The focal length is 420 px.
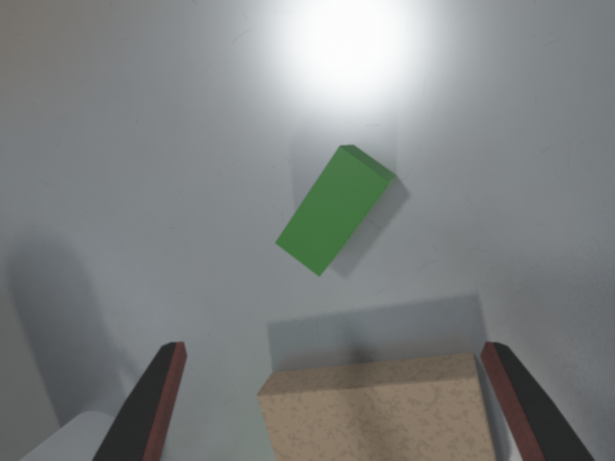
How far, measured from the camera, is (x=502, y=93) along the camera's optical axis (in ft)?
0.641

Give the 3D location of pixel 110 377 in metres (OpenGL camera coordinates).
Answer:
(-0.141, -0.105, -0.302)

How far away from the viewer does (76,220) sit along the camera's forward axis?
0.282m

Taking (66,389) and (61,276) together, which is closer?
(61,276)

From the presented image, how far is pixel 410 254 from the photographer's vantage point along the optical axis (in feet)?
0.731

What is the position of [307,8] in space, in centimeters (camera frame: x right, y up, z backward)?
(0.0, 11.2, -21.2)

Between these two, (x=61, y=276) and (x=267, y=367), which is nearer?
(x=267, y=367)

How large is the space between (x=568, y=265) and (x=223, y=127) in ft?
0.627

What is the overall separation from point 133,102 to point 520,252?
9.05 inches

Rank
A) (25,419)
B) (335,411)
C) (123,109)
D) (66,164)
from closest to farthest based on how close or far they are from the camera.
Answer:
(335,411)
(123,109)
(66,164)
(25,419)

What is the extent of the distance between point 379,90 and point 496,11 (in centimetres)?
6.1

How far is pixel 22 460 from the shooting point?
270mm

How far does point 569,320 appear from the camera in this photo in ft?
0.679

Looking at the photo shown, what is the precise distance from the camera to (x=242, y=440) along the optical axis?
0.280 meters

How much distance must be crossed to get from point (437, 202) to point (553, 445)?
13.4 centimetres

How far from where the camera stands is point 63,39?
10.10 inches

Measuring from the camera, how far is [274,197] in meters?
0.238
